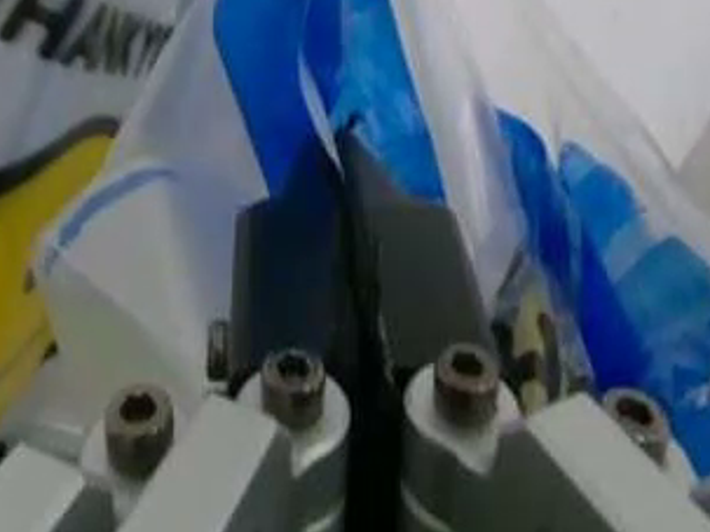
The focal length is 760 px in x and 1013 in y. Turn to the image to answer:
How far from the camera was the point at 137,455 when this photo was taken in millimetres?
84

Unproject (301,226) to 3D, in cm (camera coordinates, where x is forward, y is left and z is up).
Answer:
(11.1, 0.8, 0.4)

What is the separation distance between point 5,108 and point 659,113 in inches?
19.01

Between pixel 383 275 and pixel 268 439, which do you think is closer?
pixel 268 439

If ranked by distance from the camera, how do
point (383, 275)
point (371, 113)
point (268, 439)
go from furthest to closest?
point (371, 113) > point (383, 275) > point (268, 439)

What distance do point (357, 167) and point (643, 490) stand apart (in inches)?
2.35

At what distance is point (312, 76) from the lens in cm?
12.6

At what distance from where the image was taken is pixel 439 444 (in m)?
0.085

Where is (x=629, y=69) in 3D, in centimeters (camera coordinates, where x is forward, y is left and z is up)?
(51.5, -17.9, 9.8)

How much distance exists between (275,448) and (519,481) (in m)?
0.024

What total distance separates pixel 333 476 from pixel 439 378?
14mm

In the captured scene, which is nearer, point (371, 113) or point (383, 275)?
point (383, 275)

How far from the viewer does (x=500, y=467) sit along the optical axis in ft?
0.268

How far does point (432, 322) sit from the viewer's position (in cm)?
9.7

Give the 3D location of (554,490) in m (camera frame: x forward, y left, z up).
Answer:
(0.075, -0.018, -0.016)

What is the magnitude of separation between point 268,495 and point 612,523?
31mm

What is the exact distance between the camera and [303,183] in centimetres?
11.9

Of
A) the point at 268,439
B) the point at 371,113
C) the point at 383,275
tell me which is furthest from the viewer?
the point at 371,113

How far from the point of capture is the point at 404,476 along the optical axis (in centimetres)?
9.0

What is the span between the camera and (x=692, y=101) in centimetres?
58.2

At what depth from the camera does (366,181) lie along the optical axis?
117 mm
